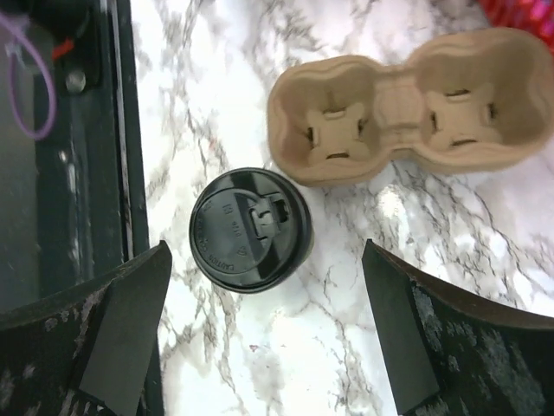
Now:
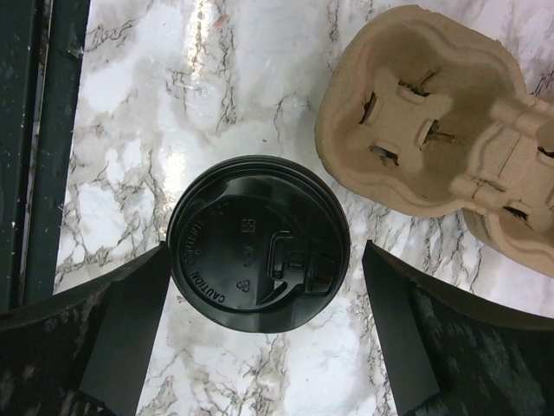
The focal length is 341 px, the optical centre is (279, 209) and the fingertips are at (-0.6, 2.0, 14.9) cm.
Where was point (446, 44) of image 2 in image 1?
[319, 73]
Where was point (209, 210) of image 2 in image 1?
[200, 210]
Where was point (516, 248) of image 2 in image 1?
[453, 156]
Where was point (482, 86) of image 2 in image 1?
[363, 81]
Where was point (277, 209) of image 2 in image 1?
[240, 190]
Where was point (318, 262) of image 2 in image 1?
[277, 208]
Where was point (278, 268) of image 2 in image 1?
[259, 230]
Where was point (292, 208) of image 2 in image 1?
[248, 184]
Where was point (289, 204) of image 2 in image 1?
[245, 183]
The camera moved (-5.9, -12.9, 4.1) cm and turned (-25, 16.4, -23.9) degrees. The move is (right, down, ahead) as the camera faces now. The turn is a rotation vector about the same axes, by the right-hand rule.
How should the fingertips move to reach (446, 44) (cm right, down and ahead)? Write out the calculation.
Match in image 1: (319, 73)
Lens distortion: small
Corrected for the turn = (319, 73) rotated by (25, -16.4, 23.9) degrees = (325, -124)
Shift in y = -124 - 44 = -168 px
Pixels from centre = -124 - 209 = -333 px
Depth = (focal length * move down - pixels from centre * move ahead) / shift = (341 * (-12.9) - (-333) * 4.1) / (-168) = (-4398.9 - (-1365.3)) / (-168) = -3033.6 / (-168) = 18.1 cm
Right of the camera = (x - centre x) * depth / focal length = (446 - 279) * 18.1 / 341 = 8.9 cm
Down from the camera = (y - centre y) * depth / focal length = (44 - 209) * 18.1 / 341 = -8.8 cm
From the fingertips = (right, down, depth) - fingertips = (8.9, -8.8, 18.1) - (-0.6, 2.0, 14.9) = (9.5, -10.8, 3.2) cm
Would closing now pinch that exact spot? no
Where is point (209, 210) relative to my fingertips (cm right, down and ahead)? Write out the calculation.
Match in image 1: (200, 210)
Lens distortion: small
Corrected for the turn = (200, 210) rotated by (25, -16.4, 23.9) degrees = (114, -23)
Shift in y = -23 - 210 = -233 px
Pixels from centre = -23 - 209 = -232 px
Depth = (focal length * move down - pixels from centre * move ahead) / shift = (341 * (-12.9) - (-232) * 4.1) / (-233) = (-4398.9 - (-951.2)) / (-233) = -3447.7 / (-233) = 14.8 cm
Right of the camera = (x - centre x) * depth / focal length = (209 - 279) * 14.8 / 341 = -3.0 cm
Down from the camera = (y - centre y) * depth / focal length = (210 - 209) * 14.8 / 341 = 0.0 cm
From the fingertips = (right, down, depth) - fingertips = (-3.0, 0.0, 14.8) - (-0.6, 2.0, 14.9) = (-2.4, -2.0, -0.1) cm
Would closing now pinch that exact spot? maybe
